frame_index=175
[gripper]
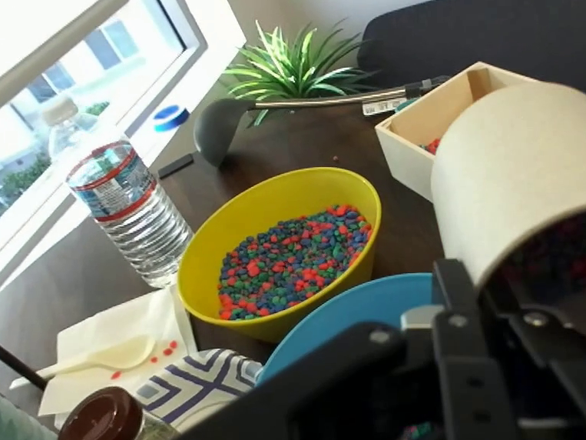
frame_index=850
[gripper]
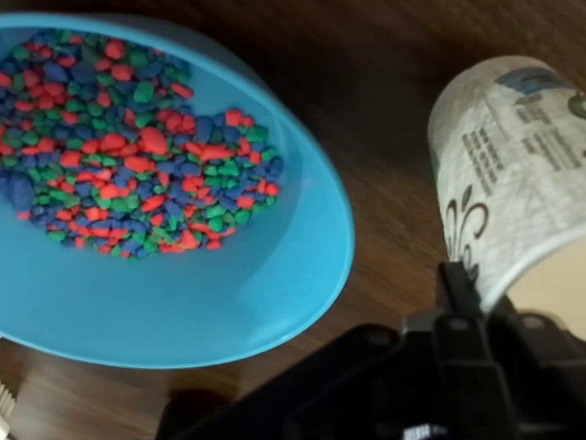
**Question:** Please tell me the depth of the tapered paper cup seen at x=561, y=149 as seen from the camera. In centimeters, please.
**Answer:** Its depth is about 14.4 centimetres.

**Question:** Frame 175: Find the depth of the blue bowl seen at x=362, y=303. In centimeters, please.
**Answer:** The camera is 38.0 centimetres from the blue bowl seen at x=362, y=303.

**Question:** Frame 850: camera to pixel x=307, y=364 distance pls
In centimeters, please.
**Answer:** About 11.2 centimetres.

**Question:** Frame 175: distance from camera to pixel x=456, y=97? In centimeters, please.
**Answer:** Maybe 56.2 centimetres.

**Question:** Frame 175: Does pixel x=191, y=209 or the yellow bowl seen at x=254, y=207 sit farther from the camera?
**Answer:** Pixel x=191, y=209 is farther.

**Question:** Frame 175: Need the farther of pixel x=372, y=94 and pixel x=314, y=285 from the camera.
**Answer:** Pixel x=372, y=94, by depth.

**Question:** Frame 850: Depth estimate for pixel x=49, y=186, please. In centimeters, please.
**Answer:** 26.5 centimetres or so.

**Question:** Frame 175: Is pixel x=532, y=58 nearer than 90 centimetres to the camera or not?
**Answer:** No

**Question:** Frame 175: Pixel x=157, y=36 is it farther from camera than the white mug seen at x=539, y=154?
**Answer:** Yes

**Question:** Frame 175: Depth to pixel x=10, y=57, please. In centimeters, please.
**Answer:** Close to 118.6 centimetres.

